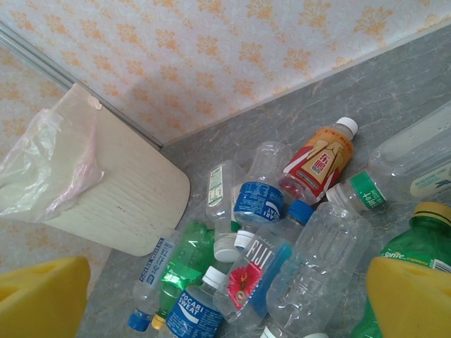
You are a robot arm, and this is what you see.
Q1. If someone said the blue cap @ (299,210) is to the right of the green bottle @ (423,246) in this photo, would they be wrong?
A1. yes

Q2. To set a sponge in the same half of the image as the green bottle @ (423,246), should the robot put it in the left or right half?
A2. right

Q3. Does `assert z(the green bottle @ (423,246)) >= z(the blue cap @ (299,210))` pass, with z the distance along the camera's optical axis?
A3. no

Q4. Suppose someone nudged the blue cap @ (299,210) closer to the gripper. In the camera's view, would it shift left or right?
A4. left

